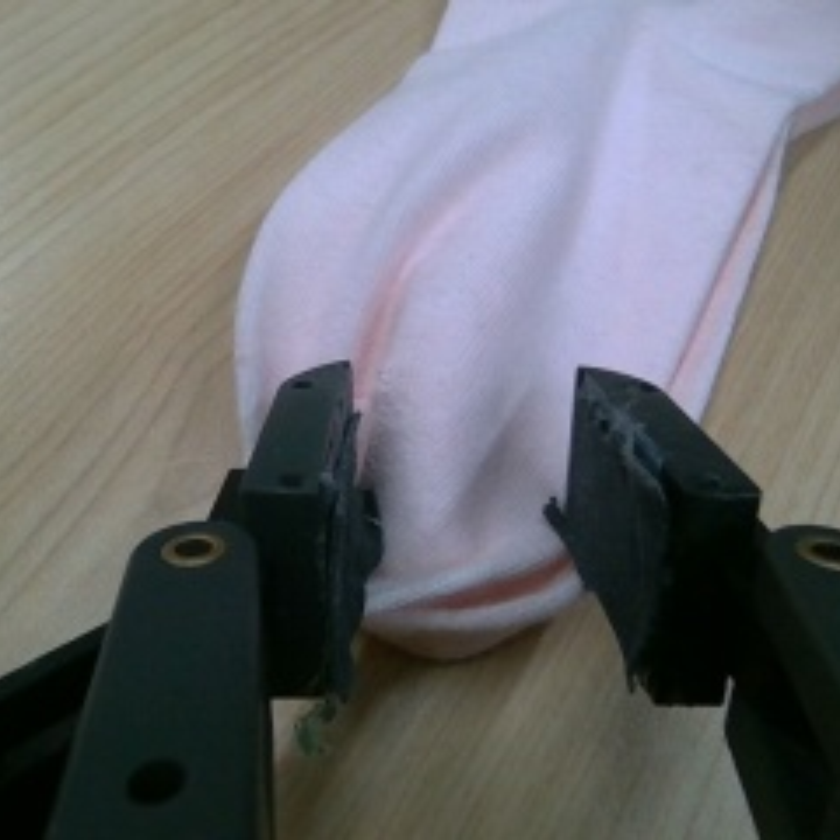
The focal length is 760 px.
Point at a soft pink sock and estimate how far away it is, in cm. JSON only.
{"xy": [509, 239], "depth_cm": 10.9}
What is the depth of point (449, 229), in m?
0.109
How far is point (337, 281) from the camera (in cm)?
10.5
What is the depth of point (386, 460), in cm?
9.4
